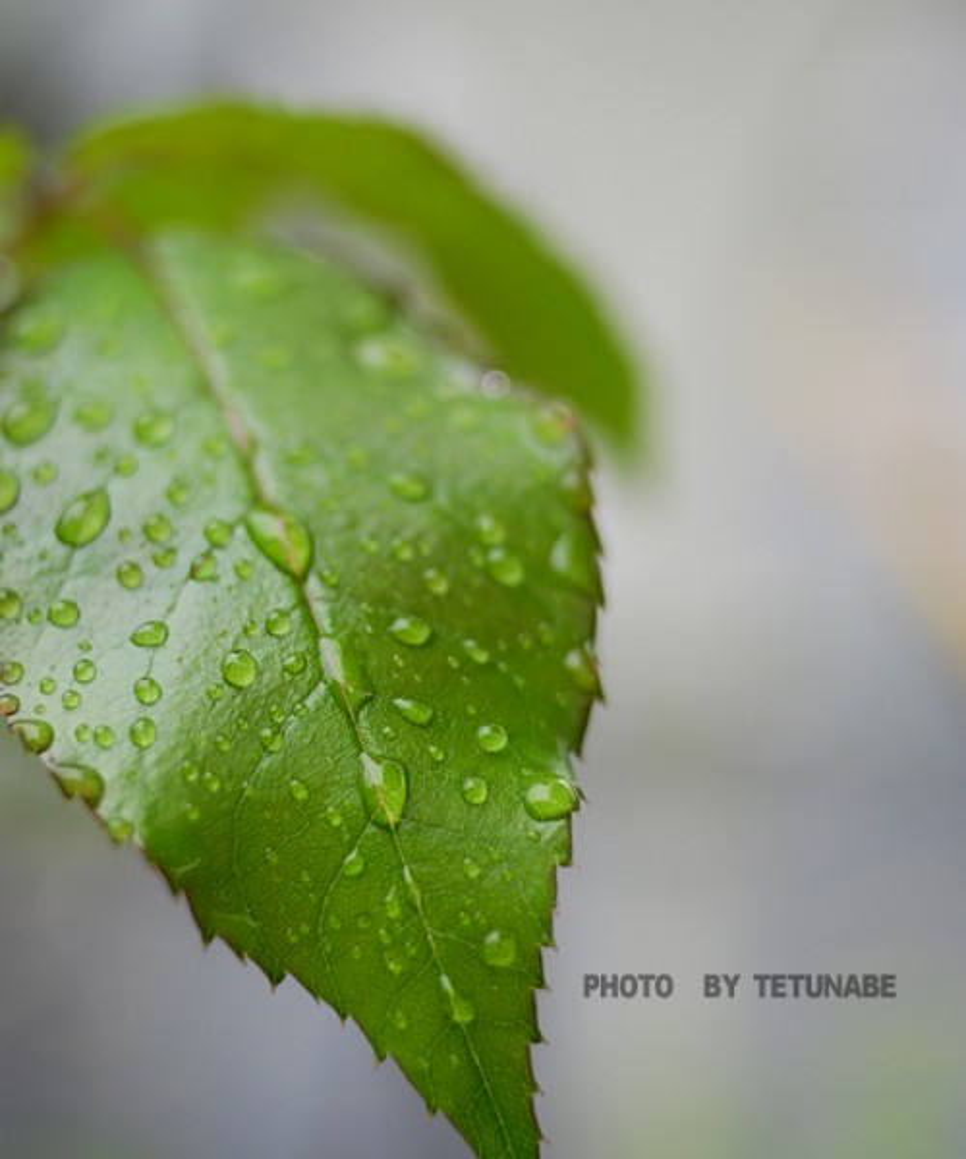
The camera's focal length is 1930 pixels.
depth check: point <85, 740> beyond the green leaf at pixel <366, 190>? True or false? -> false
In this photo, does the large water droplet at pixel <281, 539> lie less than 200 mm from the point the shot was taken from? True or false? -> true
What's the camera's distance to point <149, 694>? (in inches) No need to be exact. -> 4 in
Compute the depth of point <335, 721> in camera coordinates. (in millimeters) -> 95 mm
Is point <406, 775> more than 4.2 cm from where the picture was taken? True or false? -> true
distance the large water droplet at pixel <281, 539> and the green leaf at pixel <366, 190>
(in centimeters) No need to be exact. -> 4 cm
